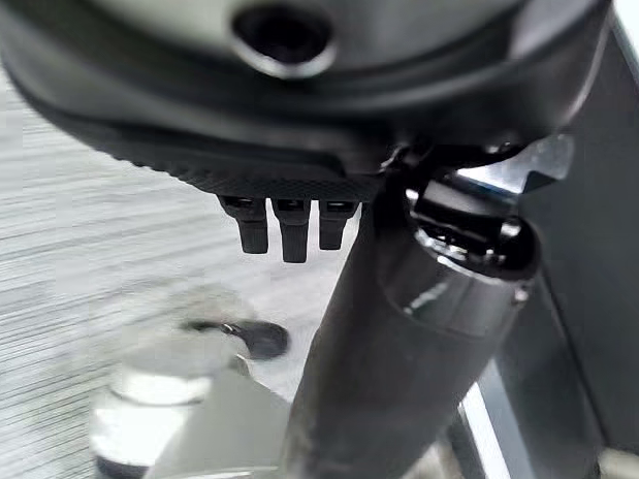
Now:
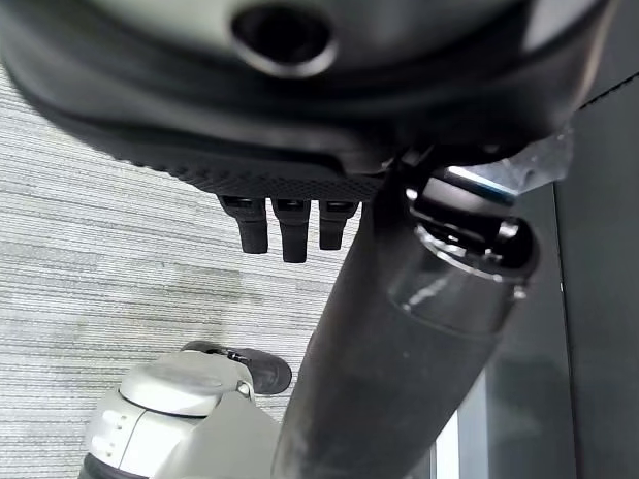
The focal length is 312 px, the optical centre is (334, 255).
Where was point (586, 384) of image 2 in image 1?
[564, 241]
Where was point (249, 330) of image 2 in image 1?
[251, 305]
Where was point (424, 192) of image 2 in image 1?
on the gripper
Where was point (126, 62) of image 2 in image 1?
on the gripper
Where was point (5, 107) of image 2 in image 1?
out of view
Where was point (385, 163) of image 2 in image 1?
on the gripper
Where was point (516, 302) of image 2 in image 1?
on the gripper
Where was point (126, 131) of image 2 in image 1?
on the gripper
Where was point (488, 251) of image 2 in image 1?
on the gripper
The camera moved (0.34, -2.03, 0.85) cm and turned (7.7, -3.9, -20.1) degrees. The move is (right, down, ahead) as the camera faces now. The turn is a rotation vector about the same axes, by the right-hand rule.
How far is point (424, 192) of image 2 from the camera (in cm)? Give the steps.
Match in image 1: it moves with the camera, so can't triangulate
Depth by eye ≈ 7.0 cm
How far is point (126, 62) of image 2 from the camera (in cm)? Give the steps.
Match in image 1: it moves with the camera, so can't triangulate
Depth by eye ≈ 4.5 cm
